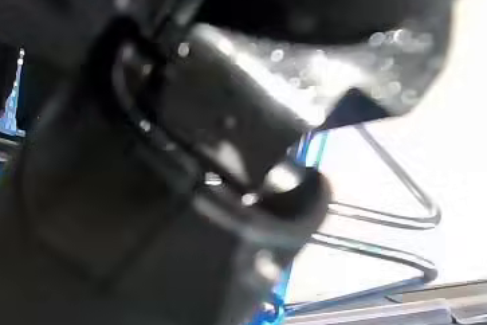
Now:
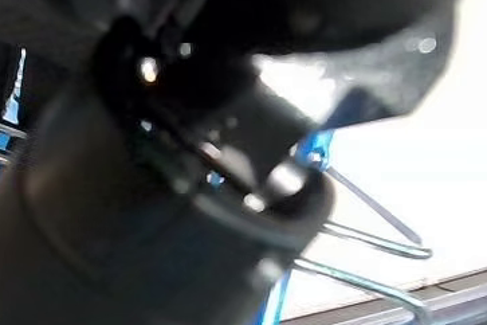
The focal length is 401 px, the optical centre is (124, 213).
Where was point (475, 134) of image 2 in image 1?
[443, 159]
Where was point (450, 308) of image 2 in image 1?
[387, 317]
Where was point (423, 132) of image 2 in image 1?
[393, 150]
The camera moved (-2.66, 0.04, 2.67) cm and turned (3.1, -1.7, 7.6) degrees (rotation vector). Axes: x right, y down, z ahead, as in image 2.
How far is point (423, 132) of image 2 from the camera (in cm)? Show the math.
Same point in image 1: (393, 150)
Lens distortion: small
Without the rotation = (393, 150) rotated by (-3.1, 1.7, -7.6) degrees = (398, 135)
Disparity in x = 398 - 423 = -25 px
Pixels from centre = 398 - 124 = 274 px
Depth = (focal length * move right - pixels from centre * move ahead) / disparity = (401 * (-2.66) - 274 * 2.67) / (-25) = (-1066.66 - 731.58) / (-25) = -1798.24 / (-25) = 71.9 cm
